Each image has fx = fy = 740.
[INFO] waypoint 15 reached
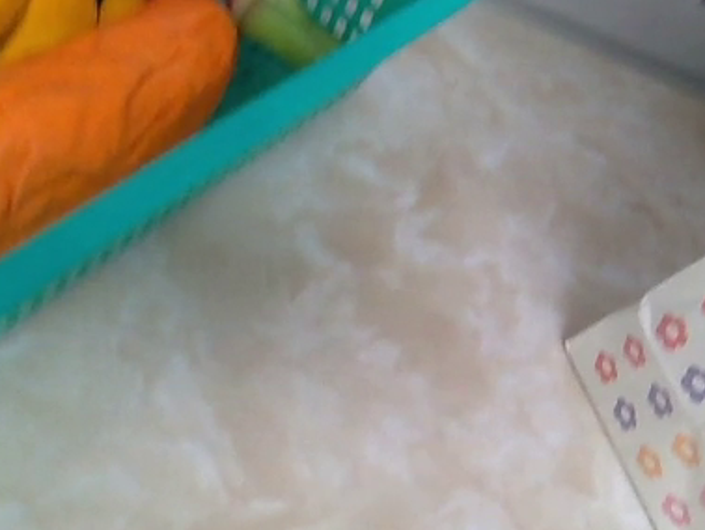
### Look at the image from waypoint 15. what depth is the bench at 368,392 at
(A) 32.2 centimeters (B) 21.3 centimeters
A

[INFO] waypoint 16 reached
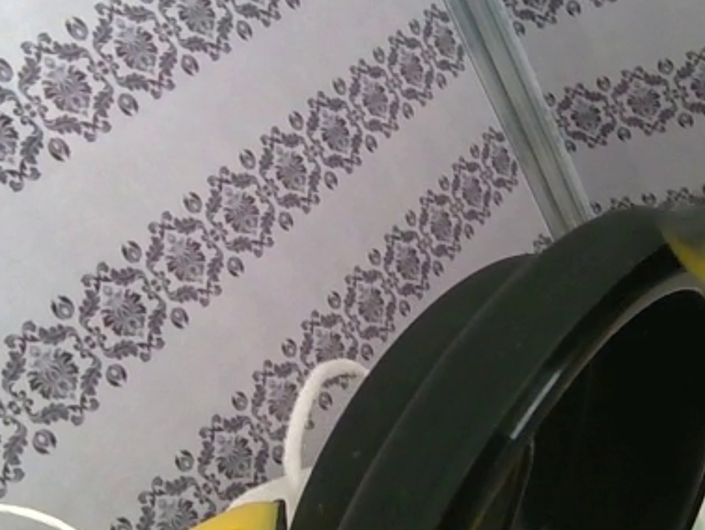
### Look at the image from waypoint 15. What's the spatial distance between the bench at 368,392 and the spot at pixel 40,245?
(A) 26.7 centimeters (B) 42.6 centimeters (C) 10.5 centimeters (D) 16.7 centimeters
D

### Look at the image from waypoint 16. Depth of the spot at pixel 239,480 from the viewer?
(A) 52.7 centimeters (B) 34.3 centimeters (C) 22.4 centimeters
A

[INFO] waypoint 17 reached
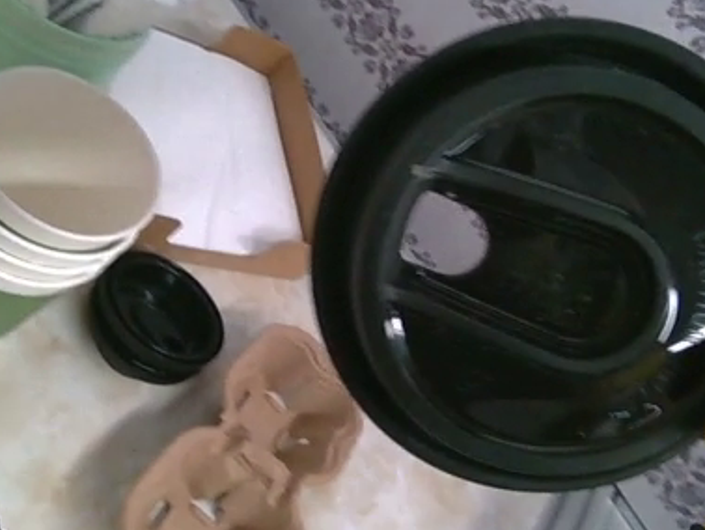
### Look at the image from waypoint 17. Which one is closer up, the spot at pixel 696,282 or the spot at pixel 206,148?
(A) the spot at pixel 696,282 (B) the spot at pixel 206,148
A

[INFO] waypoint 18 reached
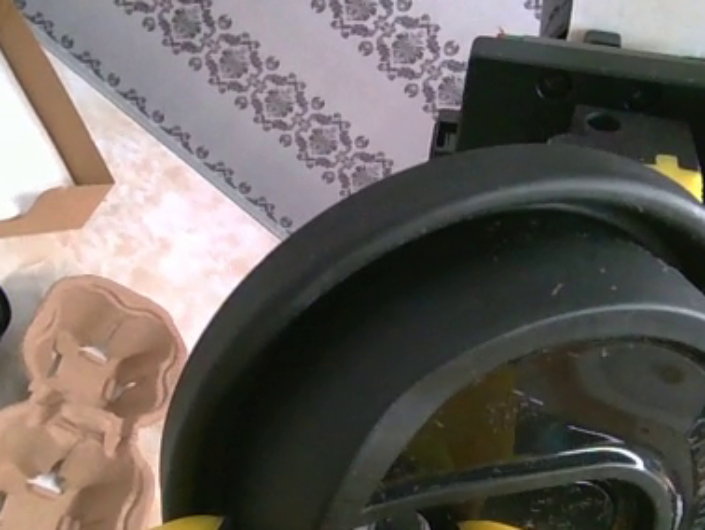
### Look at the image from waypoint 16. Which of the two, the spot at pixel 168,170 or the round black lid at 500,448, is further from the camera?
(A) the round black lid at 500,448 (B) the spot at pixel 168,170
B

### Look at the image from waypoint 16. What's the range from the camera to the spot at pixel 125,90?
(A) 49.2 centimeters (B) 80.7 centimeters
A

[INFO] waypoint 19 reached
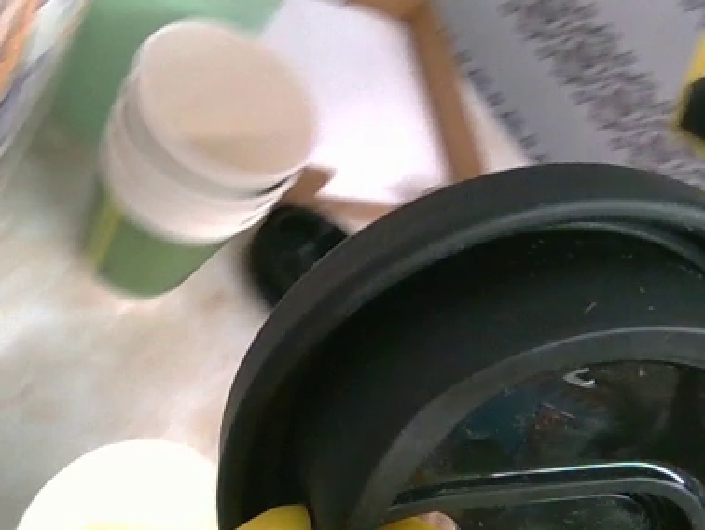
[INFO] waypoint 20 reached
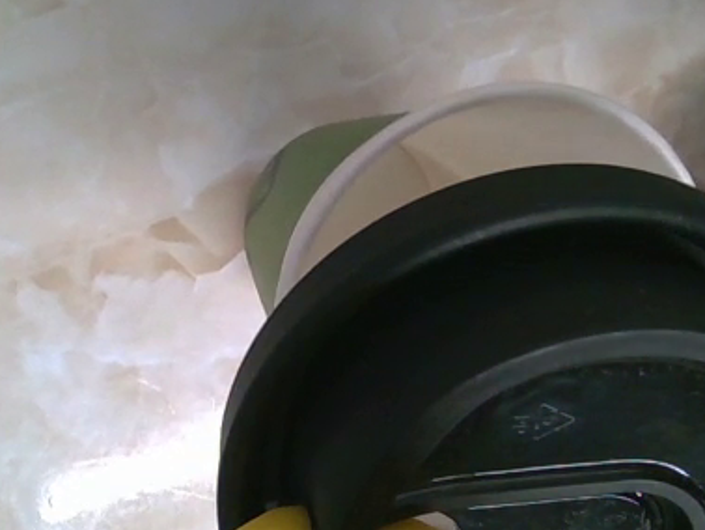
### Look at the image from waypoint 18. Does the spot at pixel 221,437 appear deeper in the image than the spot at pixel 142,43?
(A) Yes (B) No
B

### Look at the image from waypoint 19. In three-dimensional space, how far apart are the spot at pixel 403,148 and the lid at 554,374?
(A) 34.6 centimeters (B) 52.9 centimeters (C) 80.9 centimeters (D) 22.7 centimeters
B

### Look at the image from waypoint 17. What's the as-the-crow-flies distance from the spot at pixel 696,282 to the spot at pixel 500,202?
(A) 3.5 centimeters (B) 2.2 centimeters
A

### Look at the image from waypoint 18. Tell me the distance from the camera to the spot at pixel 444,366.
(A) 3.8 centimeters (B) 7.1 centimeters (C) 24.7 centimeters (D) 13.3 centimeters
B

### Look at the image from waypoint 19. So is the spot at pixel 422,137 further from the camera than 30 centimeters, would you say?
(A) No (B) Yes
B

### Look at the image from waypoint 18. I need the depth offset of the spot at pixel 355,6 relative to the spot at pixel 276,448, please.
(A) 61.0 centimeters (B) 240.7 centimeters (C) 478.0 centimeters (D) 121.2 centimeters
A

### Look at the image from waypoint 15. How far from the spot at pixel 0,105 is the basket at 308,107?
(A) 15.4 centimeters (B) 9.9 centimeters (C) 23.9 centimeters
B

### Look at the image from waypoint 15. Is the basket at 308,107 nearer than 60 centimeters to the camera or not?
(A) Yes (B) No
A

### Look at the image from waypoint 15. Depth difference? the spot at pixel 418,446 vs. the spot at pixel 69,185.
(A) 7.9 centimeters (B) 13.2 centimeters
A

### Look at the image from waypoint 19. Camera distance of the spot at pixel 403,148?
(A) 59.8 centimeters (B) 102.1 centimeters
A

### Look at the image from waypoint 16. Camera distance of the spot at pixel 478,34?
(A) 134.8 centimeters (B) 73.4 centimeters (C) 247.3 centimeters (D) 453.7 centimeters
B

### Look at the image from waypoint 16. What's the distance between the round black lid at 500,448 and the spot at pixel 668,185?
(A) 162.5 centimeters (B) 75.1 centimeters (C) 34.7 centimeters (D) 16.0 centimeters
B

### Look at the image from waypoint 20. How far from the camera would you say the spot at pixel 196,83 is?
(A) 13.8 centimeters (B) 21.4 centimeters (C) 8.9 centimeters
B

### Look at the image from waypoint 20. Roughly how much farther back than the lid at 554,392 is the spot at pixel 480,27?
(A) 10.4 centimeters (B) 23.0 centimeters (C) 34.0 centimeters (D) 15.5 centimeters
D

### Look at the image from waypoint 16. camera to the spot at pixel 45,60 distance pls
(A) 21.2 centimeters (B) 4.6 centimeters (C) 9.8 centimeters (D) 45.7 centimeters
D

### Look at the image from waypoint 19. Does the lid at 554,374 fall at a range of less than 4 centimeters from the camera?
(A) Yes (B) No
B

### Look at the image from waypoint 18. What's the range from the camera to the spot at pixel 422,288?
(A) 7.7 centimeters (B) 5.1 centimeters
A

